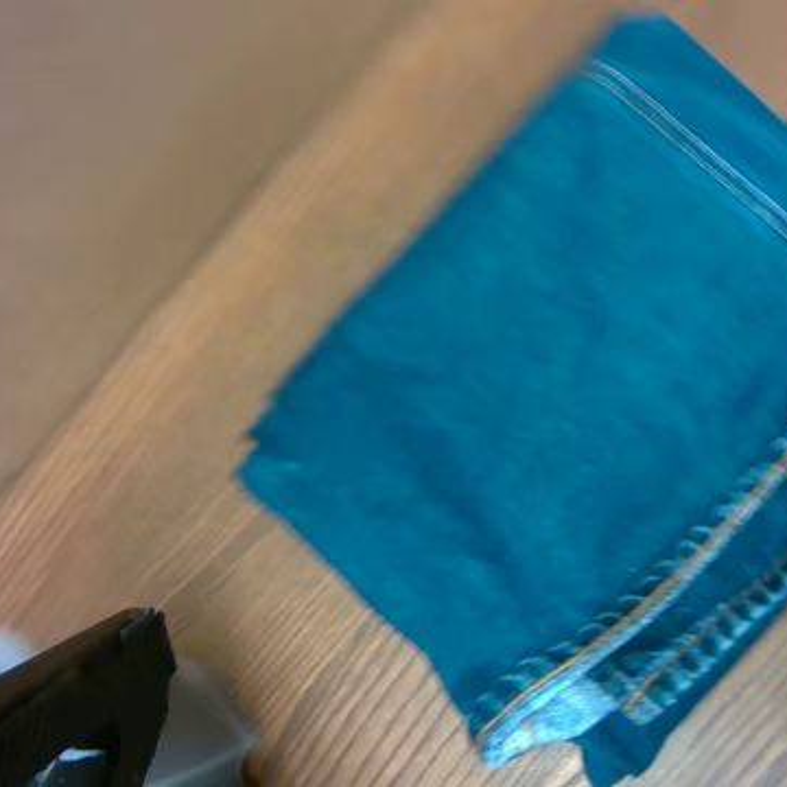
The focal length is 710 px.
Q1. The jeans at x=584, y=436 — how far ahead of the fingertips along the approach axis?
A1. 21.7 centimeters

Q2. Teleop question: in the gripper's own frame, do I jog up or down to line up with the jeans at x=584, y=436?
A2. Down

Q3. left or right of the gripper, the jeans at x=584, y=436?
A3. Right

